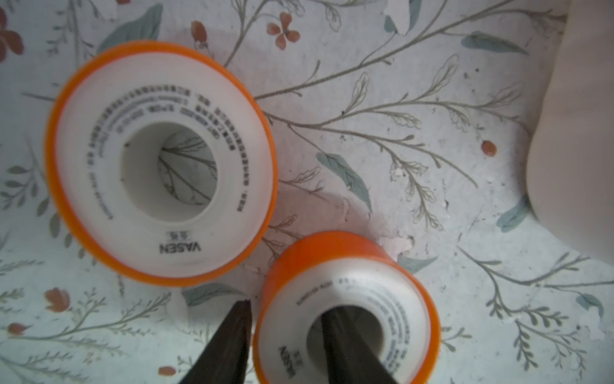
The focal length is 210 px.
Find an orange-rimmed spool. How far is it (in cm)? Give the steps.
Location: (349, 292)
Edges: (261, 307), (436, 307)
Apparent size = 436 - 261 = 175 px
Real size ≈ 6.6 cm
Depth = focal length × real size / apparent size = 210 × 6.6 / 175 = 7.9 cm
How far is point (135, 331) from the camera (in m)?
0.103
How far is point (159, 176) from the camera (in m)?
0.092
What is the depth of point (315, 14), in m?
0.087
